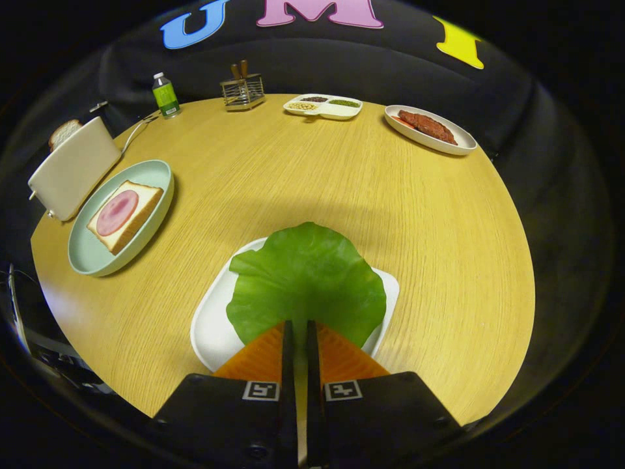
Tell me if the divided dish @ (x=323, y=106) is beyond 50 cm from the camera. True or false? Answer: False
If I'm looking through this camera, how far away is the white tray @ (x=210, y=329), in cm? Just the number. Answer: 14.2
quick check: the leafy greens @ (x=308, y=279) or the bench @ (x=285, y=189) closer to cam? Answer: leafy greens
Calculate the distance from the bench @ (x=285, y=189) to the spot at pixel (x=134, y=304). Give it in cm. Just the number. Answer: 24.1
